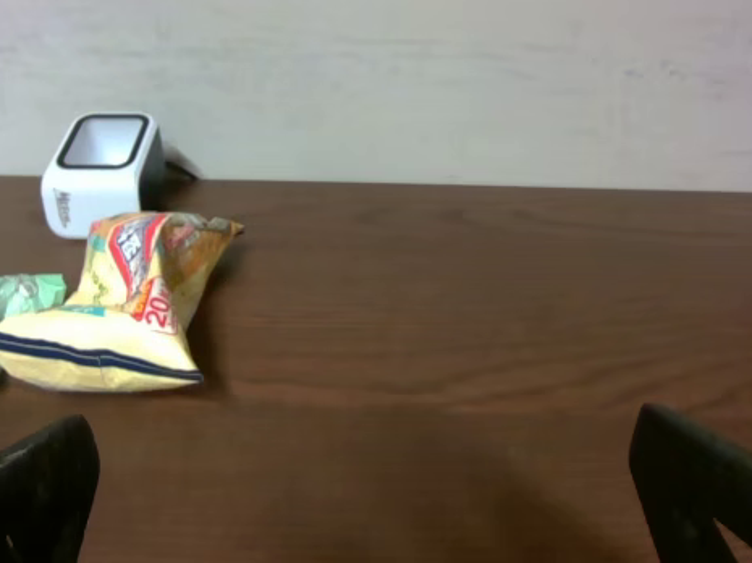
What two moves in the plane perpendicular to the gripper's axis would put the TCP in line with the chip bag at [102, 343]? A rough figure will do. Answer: 140 millimeters left, then 86 millimeters down
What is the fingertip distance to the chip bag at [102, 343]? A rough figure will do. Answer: 238 millimeters
